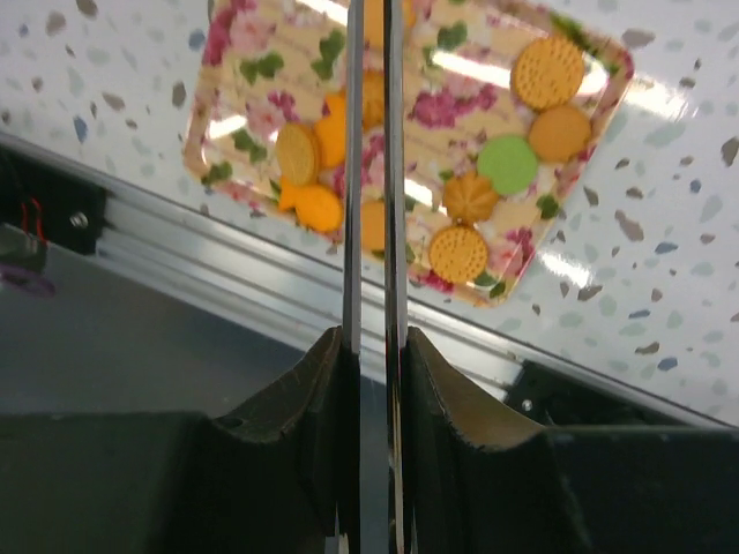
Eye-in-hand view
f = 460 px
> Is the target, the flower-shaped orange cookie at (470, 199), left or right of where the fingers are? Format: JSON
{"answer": "right"}
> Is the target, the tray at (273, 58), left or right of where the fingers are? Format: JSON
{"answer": "left"}
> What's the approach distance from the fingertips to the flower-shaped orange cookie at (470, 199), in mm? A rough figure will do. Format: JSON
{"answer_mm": 187}
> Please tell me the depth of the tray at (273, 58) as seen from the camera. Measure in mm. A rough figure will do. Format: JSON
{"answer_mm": 348}
